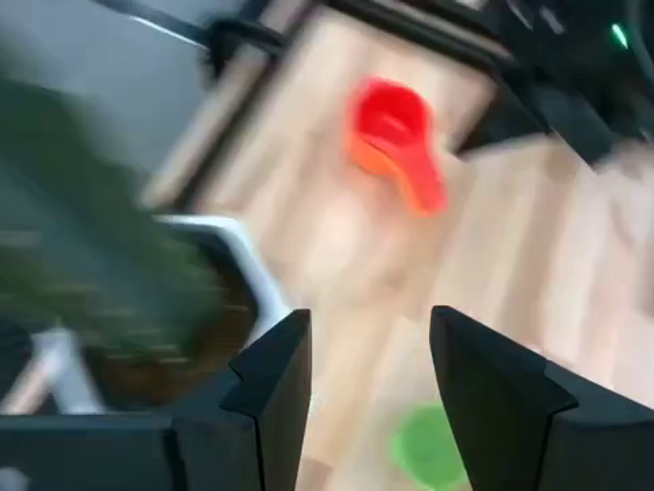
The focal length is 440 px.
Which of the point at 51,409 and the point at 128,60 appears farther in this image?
the point at 128,60

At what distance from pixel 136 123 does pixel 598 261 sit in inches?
49.68

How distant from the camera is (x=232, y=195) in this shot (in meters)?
0.453

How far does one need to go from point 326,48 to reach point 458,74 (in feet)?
0.536

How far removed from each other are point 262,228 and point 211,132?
11.4 cm

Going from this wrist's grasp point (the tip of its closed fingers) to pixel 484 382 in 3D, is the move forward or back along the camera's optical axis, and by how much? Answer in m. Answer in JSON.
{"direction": "back", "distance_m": 0.033}

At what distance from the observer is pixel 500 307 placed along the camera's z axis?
0.435m

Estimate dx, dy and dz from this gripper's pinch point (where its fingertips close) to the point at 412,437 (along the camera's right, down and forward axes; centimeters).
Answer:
(6.5, 15.1, 28.1)

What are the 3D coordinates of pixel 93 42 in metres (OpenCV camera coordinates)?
(-0.756, -0.655, 1.425)

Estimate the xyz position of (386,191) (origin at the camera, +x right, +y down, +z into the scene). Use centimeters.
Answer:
(6.3, -5.7, 47.3)

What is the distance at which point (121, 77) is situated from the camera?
1379 mm

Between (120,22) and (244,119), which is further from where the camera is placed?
(120,22)

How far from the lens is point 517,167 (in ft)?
1.627

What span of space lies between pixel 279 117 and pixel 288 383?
0.452 metres

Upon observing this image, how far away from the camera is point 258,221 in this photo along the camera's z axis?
0.447 m

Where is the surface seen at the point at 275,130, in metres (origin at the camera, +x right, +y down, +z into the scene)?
(-0.056, -0.126, 0.485)

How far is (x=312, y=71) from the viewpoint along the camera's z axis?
1.698 feet

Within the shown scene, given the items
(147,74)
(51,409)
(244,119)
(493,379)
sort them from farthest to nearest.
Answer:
(147,74) > (244,119) > (51,409) > (493,379)

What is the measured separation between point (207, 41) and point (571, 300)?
0.480 m

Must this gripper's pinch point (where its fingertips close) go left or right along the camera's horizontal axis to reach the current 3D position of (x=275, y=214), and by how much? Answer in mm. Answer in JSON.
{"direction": "left", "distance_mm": 63}

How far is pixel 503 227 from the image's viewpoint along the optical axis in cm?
46.7

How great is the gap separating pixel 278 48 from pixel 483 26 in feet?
0.833

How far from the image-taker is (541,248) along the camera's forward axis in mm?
460

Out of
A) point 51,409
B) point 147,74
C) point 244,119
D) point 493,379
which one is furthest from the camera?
point 147,74

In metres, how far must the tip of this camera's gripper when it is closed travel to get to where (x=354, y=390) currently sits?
0.312

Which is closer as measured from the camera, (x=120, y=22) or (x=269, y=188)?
(x=269, y=188)

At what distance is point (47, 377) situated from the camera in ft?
1.216
